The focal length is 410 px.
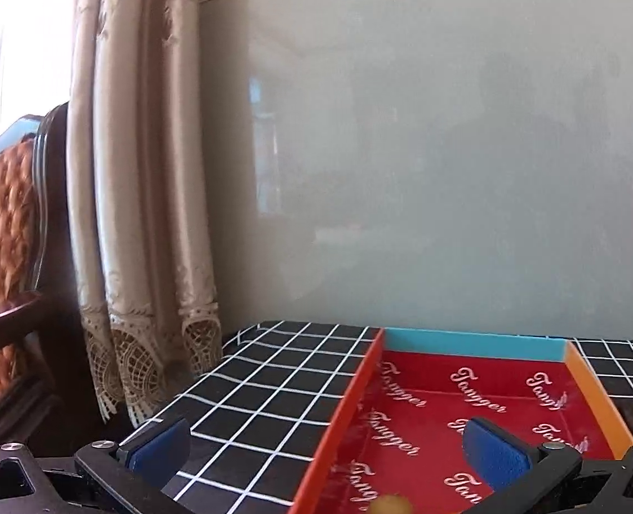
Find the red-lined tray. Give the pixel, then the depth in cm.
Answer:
[523,399], 31.4 cm

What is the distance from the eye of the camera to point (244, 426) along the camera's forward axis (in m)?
0.306

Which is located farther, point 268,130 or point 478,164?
point 268,130

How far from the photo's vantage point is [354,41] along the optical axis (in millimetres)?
526

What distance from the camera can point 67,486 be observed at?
0.073 meters

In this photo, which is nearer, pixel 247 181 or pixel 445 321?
pixel 445 321

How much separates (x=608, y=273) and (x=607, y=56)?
11.84 inches

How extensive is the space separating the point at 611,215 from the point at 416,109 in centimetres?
29.4

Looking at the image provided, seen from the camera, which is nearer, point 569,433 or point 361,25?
point 569,433

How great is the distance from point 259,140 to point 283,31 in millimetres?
176

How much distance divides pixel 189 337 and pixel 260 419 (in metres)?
0.299

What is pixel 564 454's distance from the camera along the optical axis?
0.077 meters

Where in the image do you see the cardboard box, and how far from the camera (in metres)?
(328, 446), 0.192 metres

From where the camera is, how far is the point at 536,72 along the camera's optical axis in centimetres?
45.2

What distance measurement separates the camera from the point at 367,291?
572 mm

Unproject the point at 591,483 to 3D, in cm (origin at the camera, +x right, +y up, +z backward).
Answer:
(6.3, -4.9, -6.8)

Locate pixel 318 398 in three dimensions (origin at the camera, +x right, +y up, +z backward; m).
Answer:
(0.001, -0.123, -0.347)

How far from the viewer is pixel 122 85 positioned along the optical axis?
488 mm

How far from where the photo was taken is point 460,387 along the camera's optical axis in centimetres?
33.3

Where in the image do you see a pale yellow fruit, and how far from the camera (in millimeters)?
[389,512], 180 millimeters
